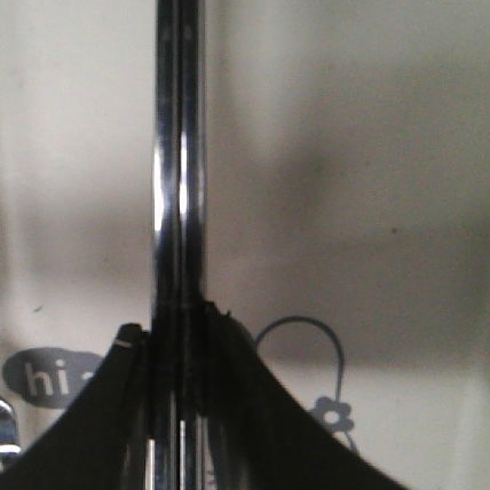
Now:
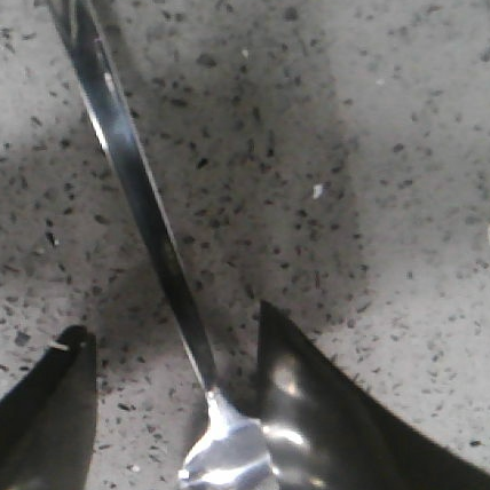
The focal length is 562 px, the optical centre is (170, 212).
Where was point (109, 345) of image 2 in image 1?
out of view
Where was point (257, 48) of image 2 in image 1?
out of view
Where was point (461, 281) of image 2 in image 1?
out of view
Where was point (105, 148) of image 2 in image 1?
out of view
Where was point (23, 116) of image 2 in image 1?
out of view
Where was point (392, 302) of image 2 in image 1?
out of view
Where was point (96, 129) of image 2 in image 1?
out of view
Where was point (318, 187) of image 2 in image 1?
out of view
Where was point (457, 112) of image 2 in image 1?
out of view
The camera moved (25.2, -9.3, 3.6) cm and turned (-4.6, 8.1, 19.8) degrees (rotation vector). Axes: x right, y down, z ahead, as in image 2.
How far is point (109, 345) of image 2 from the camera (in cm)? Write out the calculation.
In image 1: out of view, so can't triangulate
Estimated depth ≈ 13.0 cm
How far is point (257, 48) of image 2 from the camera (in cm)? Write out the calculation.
In image 1: out of view, so can't triangulate
Estimated depth ≈ 11.5 cm
